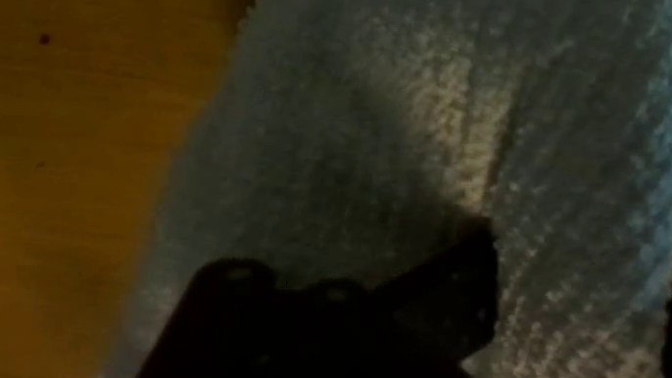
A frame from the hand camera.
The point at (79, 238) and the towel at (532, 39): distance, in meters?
~0.258m.
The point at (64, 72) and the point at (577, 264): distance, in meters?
~0.242m.
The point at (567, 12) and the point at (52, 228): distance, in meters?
~0.270m.
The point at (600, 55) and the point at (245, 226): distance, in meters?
~0.076m.
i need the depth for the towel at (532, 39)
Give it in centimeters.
~12.4cm.
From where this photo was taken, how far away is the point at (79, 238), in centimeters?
~33.0cm.
